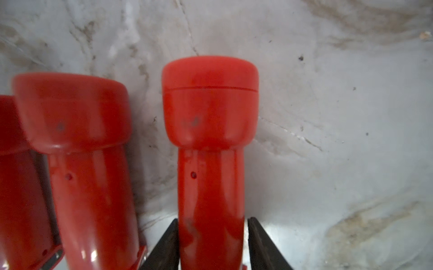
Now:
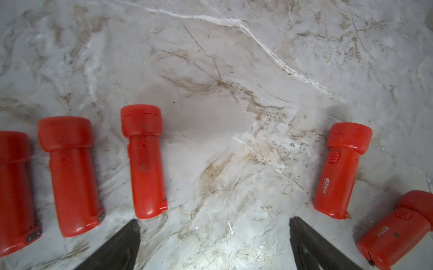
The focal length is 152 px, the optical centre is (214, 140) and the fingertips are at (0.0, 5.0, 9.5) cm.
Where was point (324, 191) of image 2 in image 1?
out of view
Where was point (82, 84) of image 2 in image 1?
[113, 3]
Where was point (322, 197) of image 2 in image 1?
out of view
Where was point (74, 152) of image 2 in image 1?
[91, 160]
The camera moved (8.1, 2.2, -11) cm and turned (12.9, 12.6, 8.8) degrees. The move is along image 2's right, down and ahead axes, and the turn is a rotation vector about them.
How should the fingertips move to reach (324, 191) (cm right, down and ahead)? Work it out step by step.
Same point in image 1: out of view, so can't triangulate
Depth ~ 20.6 cm
Right of the camera ~ 15.1 cm
Down from the camera ~ 6.5 cm
From the fingertips = (right, down, depth) - fingertips = (15.1, 6.5, 20.6) - (0.0, 5.0, 9.5) = (15.1, 1.5, 11.1) cm
Between the fingers? no
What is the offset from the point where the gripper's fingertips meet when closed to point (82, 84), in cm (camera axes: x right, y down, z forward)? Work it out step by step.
Same point in image 1: (113, 3)
Lens distortion: small
With the camera's turn undone = (113, 3) rotated by (-12.9, -12.6, -8.8) degrees = (59, 55)
Disparity in y = 55 - 84 = -29 px
Pixels from centre = 55 - 140 = -85 px
Depth = (focal length * move down - pixels from centre * move ahead) / disparity = (152 * 2.2 - (-85) * (-11)) / (-29) = (334.4 - 935) / (-29) = -600.6 / (-29) = 20.7 cm
Right of the camera ~ -18.0 cm
Down from the camera ~ -7.2 cm
From the fingertips = (right, down, depth) - fingertips = (-18.0, -7.2, 20.7) - (0.0, 5.0, 9.5) = (-18.0, -12.2, 11.2) cm
Between the fingers? no
